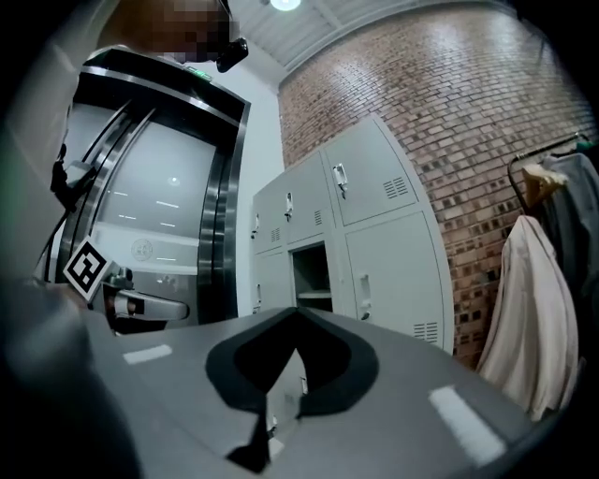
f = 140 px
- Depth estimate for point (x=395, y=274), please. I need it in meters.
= 0.332
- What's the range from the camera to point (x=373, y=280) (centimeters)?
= 36.9
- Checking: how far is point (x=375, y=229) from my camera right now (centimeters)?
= 38.0
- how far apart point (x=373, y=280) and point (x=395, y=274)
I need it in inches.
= 2.5
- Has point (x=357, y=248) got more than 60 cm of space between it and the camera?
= no
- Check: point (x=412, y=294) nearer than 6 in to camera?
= no
